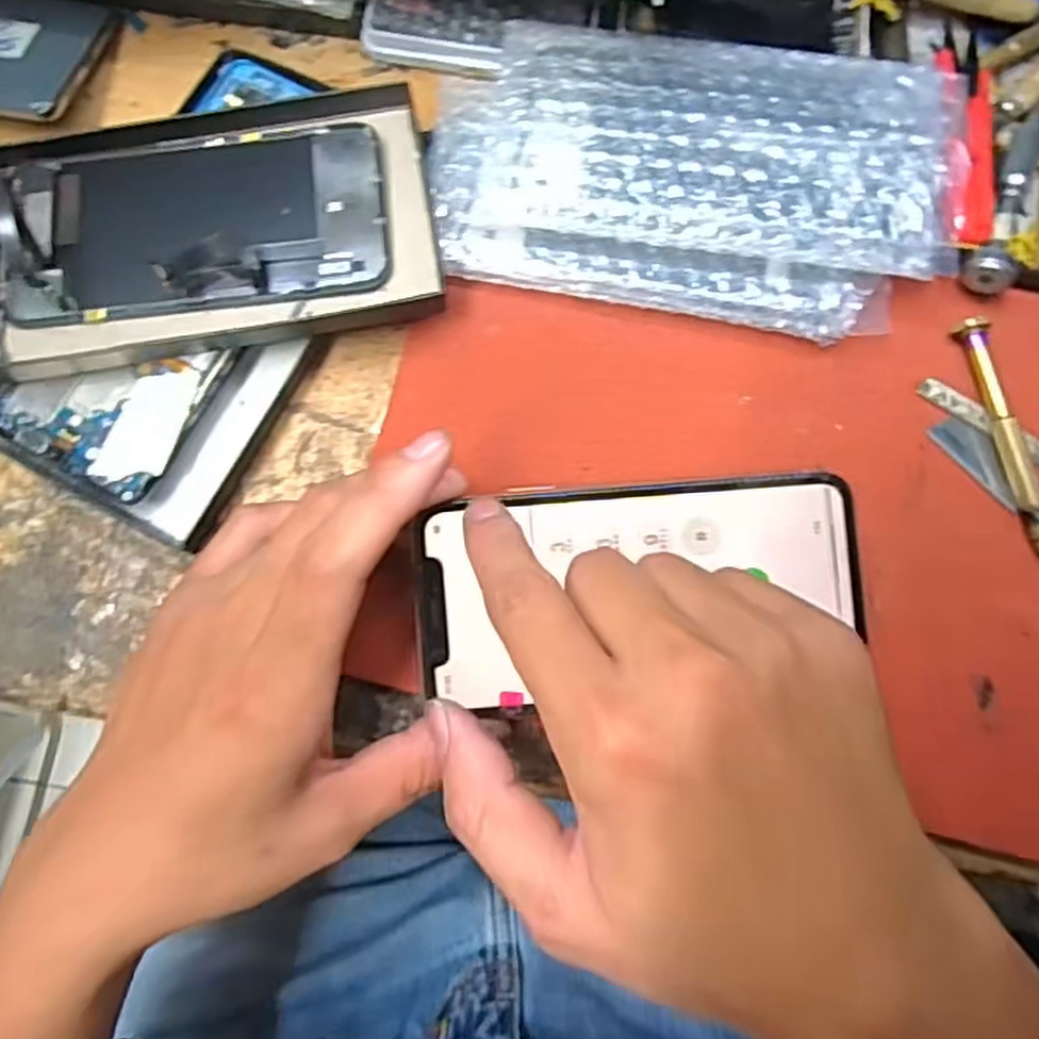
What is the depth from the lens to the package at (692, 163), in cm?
30.2
